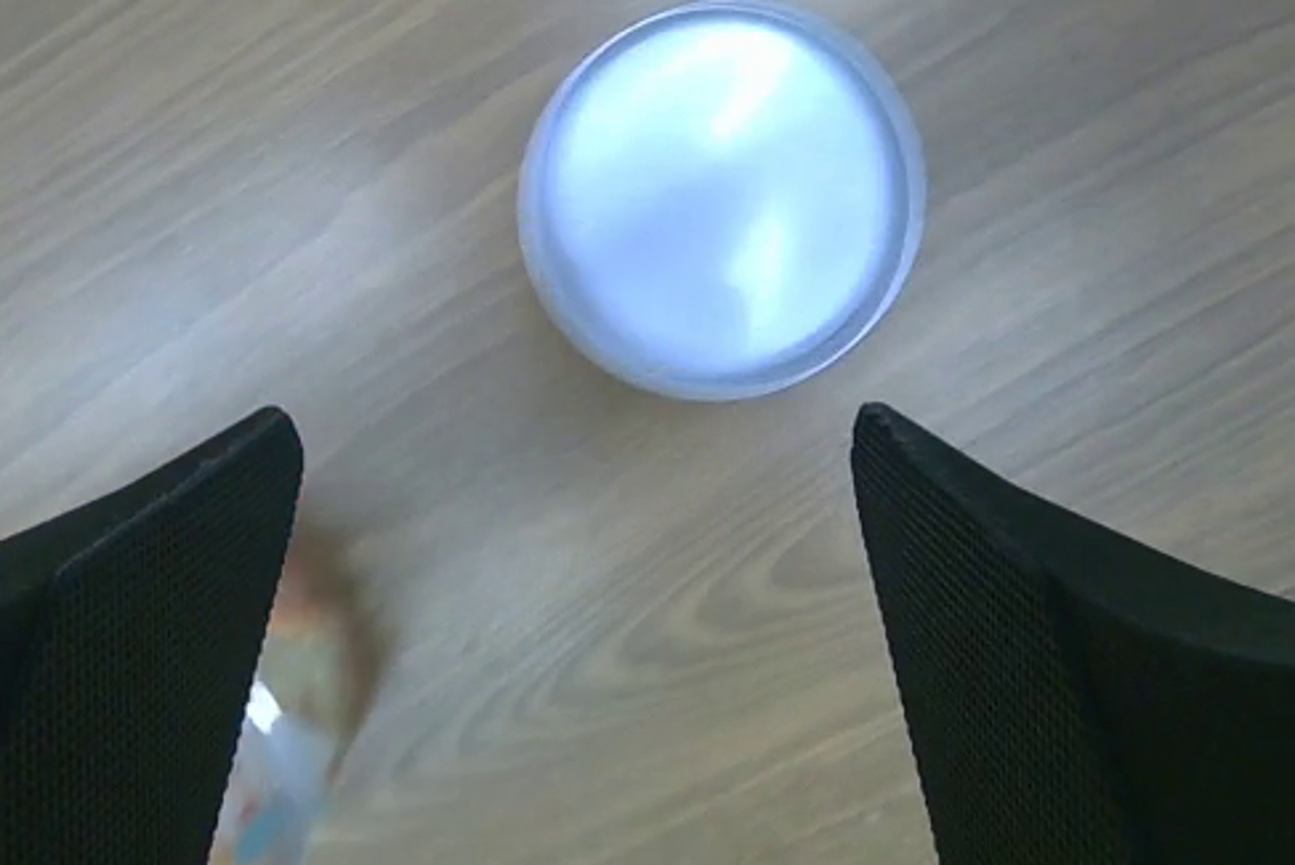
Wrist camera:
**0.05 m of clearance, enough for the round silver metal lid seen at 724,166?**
nope

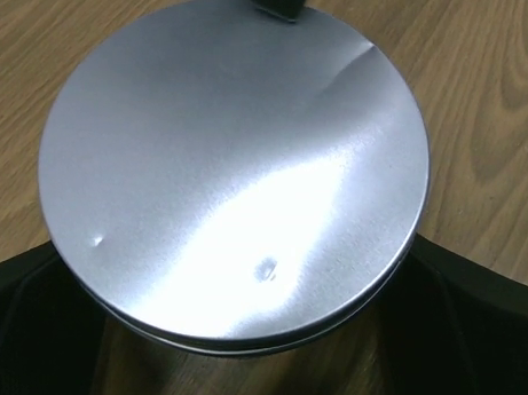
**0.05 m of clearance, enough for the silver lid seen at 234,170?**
nope

